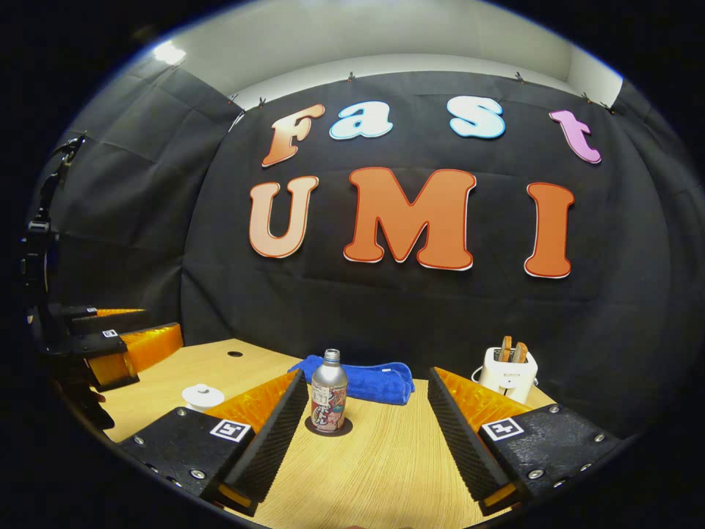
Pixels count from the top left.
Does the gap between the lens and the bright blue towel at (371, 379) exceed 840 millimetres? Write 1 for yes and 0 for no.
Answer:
0
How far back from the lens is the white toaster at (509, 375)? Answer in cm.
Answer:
Around 32.5 centimetres
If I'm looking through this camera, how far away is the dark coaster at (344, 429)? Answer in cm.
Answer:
Around 34.5 centimetres
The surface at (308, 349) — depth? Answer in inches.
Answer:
Around 28.6 inches
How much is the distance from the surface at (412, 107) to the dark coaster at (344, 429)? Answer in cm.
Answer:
Around 108.7 centimetres
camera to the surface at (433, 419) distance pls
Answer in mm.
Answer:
Around 380 millimetres
